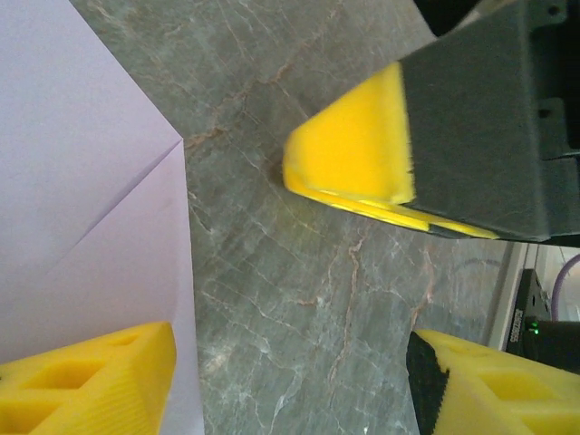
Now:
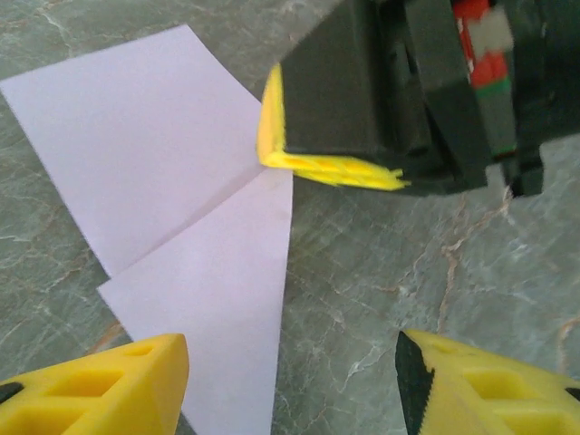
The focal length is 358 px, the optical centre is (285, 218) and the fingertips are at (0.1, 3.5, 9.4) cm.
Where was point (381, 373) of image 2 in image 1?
[302, 401]
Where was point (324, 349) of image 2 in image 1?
[251, 391]
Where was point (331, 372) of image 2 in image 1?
[258, 417]
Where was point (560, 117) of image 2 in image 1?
out of view
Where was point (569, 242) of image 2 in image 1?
[419, 238]
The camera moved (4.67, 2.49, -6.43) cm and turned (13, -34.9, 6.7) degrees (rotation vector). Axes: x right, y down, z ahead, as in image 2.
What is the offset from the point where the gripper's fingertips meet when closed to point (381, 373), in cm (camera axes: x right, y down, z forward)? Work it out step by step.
Match in image 1: (302, 401)
Lens distortion: small
Corrected for the turn = (302, 401) rotated by (-13, 34.9, -6.7) degrees = (640, 586)
Disparity in x = 640 - 381 = 259 px
Pixels from centre = 640 - 285 = 355 px
Depth = (focal length · move right - pixels from centre · move ahead) / disparity = (358 · 4.67 - 355 · (-6.43)) / 259 = (1671.86 - (-2282.65)) / 259 = 3954.51 / 259 = 15.3 cm
Right of the camera = (x - centre x) · depth / focal length = (381 - 285) · 15.3 / 358 = 4.1 cm
Down from the camera = (y - centre y) · depth / focal length = (373 - 218) · 15.3 / 358 = 6.6 cm
From the fingertips = (right, down, depth) - fingertips = (4.1, 6.6, 15.3) - (0.1, 3.5, 9.4) = (4.0, 3.1, 5.9) cm
If I closed now, would that point be between the fingertips? no
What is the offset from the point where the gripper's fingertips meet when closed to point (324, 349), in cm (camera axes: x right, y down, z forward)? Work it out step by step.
Match in image 1: (251, 391)
Lens distortion: small
Corrected for the turn = (251, 391) rotated by (-13, 34.9, -6.7) degrees = (541, 542)
Disparity in x = 541 - 324 = 217 px
Pixels from centre = 541 - 285 = 256 px
Depth = (focal length · move right - pixels from centre · move ahead) / disparity = (358 · 4.67 - 256 · (-6.43)) / 217 = (1671.86 - (-1646.08)) / 217 = 3317.94 / 217 = 15.3 cm
Right of the camera = (x - centre x) · depth / focal length = (324 - 285) · 15.3 / 358 = 1.7 cm
Down from the camera = (y - centre y) · depth / focal length = (349 - 218) · 15.3 / 358 = 5.6 cm
From the fingertips = (right, down, depth) - fingertips = (1.7, 5.6, 15.3) - (0.1, 3.5, 9.4) = (1.6, 2.1, 5.9) cm
If I closed now, would that point be between the fingertips? no
